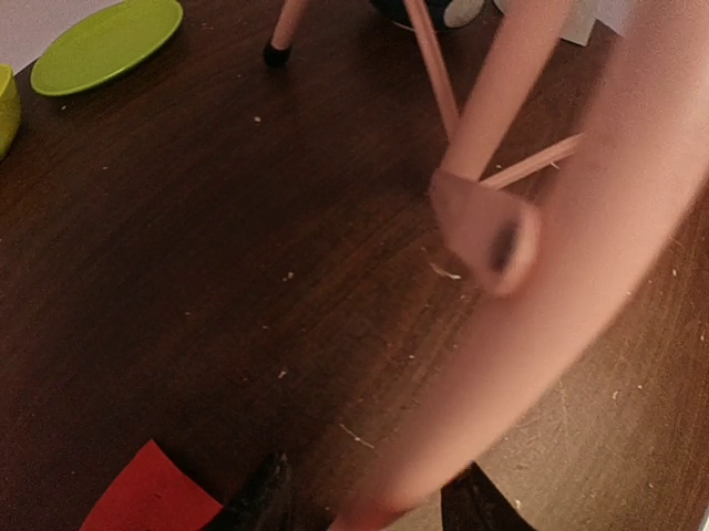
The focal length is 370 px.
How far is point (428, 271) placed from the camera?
0.19 metres

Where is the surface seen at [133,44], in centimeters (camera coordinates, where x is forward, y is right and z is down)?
(24.0, -20.2, -20.4)

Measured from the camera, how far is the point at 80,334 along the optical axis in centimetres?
15.6

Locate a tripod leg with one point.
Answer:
(533, 322)

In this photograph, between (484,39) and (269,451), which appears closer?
(269,451)

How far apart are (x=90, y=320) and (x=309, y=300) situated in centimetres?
12.0

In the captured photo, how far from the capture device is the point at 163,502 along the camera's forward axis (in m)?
0.13

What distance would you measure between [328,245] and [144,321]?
0.337ft

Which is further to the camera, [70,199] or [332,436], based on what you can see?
[70,199]

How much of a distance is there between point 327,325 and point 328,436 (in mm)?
52

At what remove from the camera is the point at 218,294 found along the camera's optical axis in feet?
0.57

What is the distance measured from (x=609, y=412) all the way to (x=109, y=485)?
0.27 metres

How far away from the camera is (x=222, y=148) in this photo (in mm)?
208

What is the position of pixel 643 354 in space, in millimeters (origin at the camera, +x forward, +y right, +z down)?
(186, 175, 48)

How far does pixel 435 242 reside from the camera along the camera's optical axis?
19.8 cm

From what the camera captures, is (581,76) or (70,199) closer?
(70,199)

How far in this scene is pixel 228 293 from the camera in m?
0.17

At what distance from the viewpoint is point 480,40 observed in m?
0.29
